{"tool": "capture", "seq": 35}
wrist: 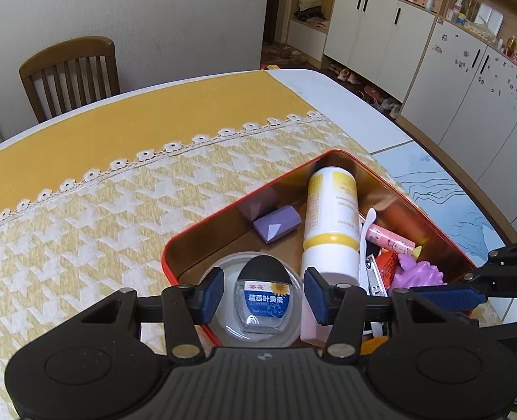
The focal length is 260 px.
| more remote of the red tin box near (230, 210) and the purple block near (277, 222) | The purple block. |
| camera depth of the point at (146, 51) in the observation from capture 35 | 34.0 inches. |
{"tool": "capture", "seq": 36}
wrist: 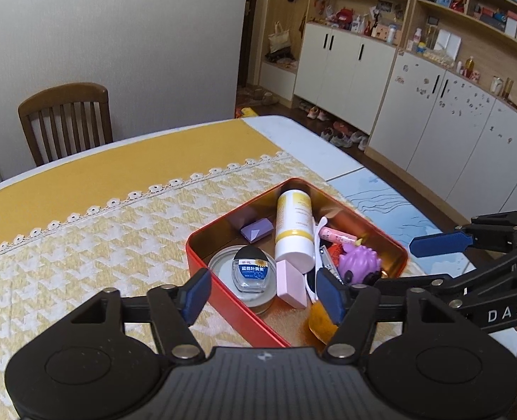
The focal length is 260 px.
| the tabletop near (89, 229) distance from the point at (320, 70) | 94.6 inches. |
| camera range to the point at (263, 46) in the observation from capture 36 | 103.4 inches. |
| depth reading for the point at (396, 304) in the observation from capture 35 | 3.3 inches. |
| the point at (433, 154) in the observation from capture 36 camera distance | 63.0 inches. |
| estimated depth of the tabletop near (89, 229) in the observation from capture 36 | 12.5 inches. |
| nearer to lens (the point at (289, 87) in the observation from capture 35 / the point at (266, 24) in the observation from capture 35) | The point at (289, 87) in the observation from capture 35. |
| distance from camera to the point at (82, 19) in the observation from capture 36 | 25.1 inches. |
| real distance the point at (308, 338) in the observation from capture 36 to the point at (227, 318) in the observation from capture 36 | 3.4 inches. |
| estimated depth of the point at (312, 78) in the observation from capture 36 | 89.9 inches. |
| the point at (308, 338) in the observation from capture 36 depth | 9.7 inches. |
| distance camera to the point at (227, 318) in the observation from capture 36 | 9.9 inches. |
